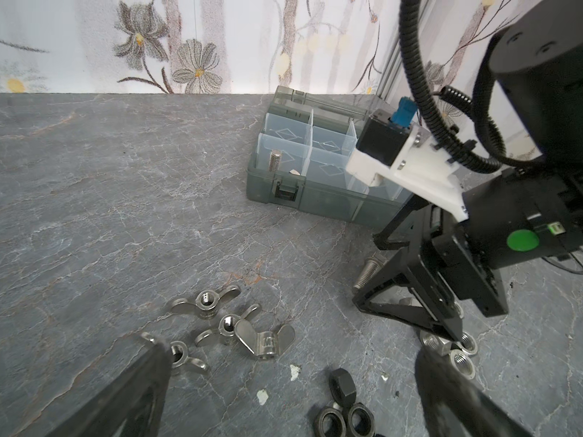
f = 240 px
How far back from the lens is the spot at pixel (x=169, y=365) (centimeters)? About 9.7 centimeters.
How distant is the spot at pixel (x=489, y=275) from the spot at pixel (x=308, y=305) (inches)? I get 5.6 inches.
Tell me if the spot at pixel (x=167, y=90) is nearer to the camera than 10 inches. no
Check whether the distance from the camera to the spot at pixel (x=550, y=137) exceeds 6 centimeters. yes
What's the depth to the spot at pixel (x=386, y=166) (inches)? Somewhere near 6.7 inches.
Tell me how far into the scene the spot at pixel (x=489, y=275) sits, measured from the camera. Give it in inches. It's about 6.2 inches away.
